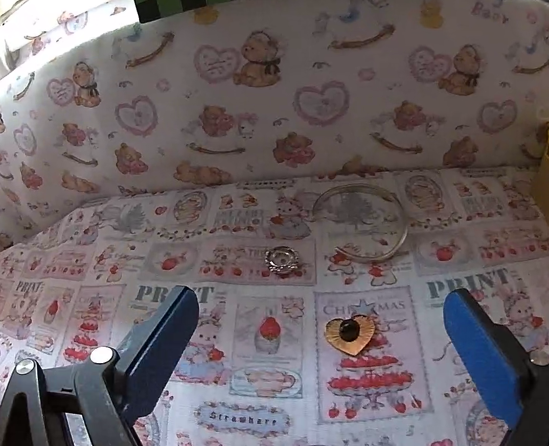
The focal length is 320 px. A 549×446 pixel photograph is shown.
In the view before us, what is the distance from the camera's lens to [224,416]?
129mm

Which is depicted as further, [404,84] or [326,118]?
[326,118]

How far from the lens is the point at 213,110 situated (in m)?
0.20

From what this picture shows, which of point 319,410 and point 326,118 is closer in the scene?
point 319,410

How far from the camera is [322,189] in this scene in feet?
0.73

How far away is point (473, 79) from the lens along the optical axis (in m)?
0.16

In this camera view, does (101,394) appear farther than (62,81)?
No

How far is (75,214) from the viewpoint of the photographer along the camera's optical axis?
0.27 m

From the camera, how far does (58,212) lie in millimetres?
278

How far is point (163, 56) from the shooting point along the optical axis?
168 mm

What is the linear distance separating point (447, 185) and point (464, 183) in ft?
0.05

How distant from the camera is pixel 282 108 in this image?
19.5cm

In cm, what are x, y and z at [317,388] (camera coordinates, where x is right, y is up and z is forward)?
(1.8, -7.9, 13.4)

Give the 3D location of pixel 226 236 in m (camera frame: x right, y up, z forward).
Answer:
(-0.032, -0.009, 0.206)

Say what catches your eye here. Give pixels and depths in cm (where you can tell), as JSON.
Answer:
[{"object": "small silver ring", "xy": [281, 259]}, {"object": "printed cloth", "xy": [269, 413], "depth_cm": 12.9}, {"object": "thin silver bangle", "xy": [361, 223]}, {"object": "gold heart-shaped pendant", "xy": [350, 332], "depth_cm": 14.9}]

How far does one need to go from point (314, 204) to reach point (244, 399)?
0.440ft

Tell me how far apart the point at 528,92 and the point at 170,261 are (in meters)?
0.28

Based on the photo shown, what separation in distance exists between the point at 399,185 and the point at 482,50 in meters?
0.11
